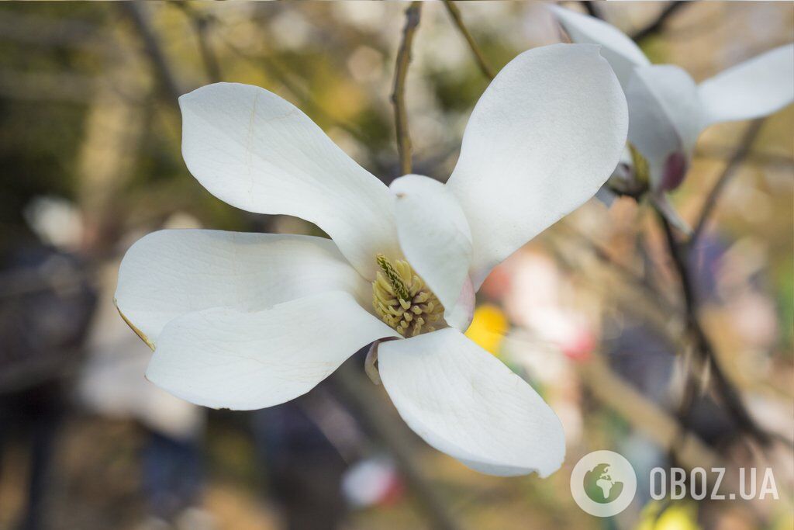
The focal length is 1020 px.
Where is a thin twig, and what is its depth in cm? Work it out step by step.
Pixel: (705, 341)
Edges: (657, 212), (764, 444)
Size in the image = √((764 − 657)² + (444 − 212)²) = 255 px
Physical size ≈ 8.8 cm
Depth = focal length × physical size / size in the image = 1020 × 8.8 / 255 = 35.2 cm
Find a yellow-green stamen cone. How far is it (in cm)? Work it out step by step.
Pixel: (404, 299)
Edges: (375, 257), (428, 330)
Size in the image = √((428 − 375)² + (330 − 257)²) = 90 px
Physical size ≈ 2.0 cm
Depth = focal length × physical size / size in the image = 1020 × 2.0 / 90 = 22.7 cm
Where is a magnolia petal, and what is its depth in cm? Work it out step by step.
Pixel: (260, 351)
Edges: (146, 375), (389, 327)
Size in the image = √((389 − 146)² + (375 − 327)²) = 248 px
Physical size ≈ 5.2 cm
Depth = focal length × physical size / size in the image = 1020 × 5.2 / 248 = 21.4 cm
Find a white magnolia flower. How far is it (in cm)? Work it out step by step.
Pixel: (374, 255)
Edges: (136, 330), (612, 168)
Size in the image = √((612 − 136)² + (330 − 168)²) = 503 px
Physical size ≈ 10.8 cm
Depth = focal length × physical size / size in the image = 1020 × 10.8 / 503 = 21.9 cm
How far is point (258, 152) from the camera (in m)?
0.223
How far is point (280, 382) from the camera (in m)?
0.207
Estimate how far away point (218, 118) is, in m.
0.222
